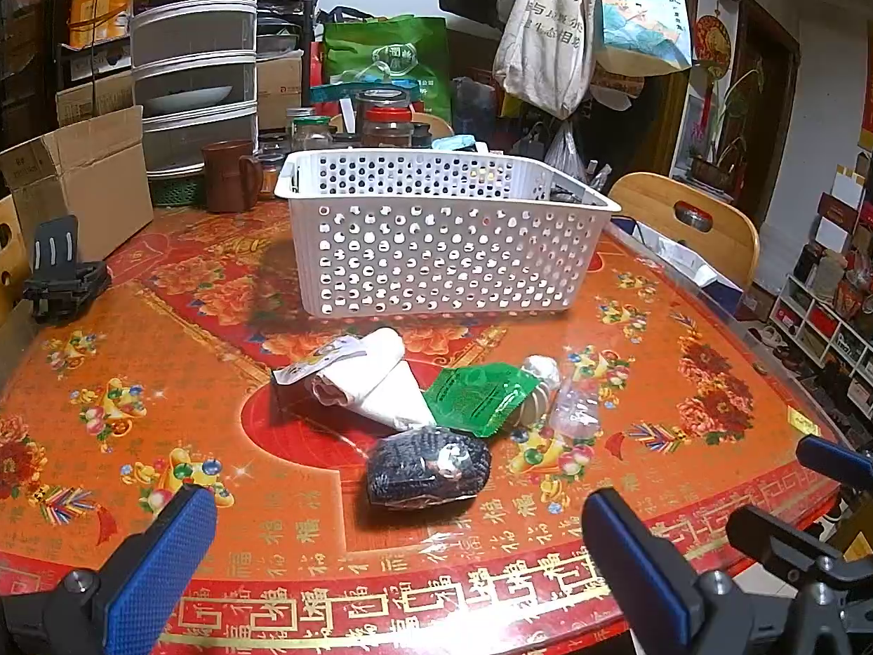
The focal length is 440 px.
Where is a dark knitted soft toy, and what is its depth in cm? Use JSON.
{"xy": [429, 465], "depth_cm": 21.9}
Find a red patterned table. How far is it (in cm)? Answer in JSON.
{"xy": [60, 425], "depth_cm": 26.3}
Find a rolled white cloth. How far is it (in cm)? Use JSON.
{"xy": [372, 382], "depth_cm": 28.3}
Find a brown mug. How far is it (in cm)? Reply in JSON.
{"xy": [229, 175], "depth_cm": 59.3}
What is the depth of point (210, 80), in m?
0.58
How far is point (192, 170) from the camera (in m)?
0.64
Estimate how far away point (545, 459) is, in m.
0.28
